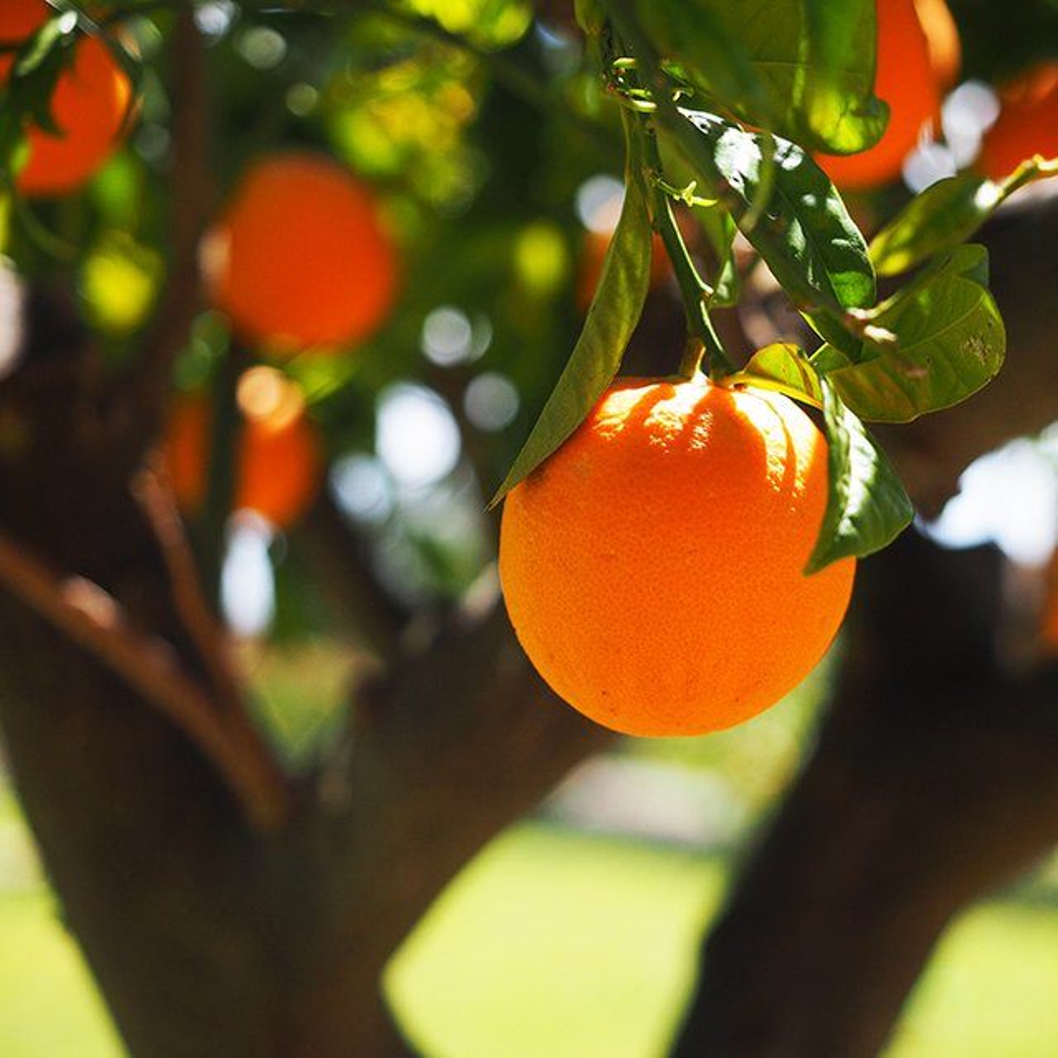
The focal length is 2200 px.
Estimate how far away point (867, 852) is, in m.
0.849
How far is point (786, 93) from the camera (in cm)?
46.0
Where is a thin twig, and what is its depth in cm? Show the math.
Pixel: (199, 609)
Endpoints: (142, 467), (262, 767)
Size in pixels = √((262 − 142)² + (767 − 467)²) = 323 px
True size ≈ 11.9 cm
Distance = focal length × true size / size in pixels = 2200 × 11.9 / 323 = 81.1 cm
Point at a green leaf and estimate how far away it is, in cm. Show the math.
Pixel: (595, 338)
Endpoints: (493, 506), (635, 166)
Size in pixels = √((635 − 493)² + (506 − 166)²) = 368 px
True size ≈ 7.8 cm
Distance = focal length × true size / size in pixels = 2200 × 7.8 / 368 = 46.6 cm
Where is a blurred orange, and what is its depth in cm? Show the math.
Pixel: (301, 257)
Endpoints: (271, 154), (328, 347)
Size in pixels = √((328 − 271)² + (347 − 154)²) = 201 px
True size ≈ 8.3 cm
Distance = focal length × true size / size in pixels = 2200 × 8.3 / 201 = 90.8 cm
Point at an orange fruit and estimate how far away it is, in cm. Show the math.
Pixel: (675, 557)
Endpoints: (612, 726), (738, 389)
Size in pixels = √((738 − 612)² + (726 − 389)²) = 360 px
True size ≈ 7.7 cm
Distance = focal length × true size / size in pixels = 2200 × 7.7 / 360 = 47.1 cm
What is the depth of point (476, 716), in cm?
77.1
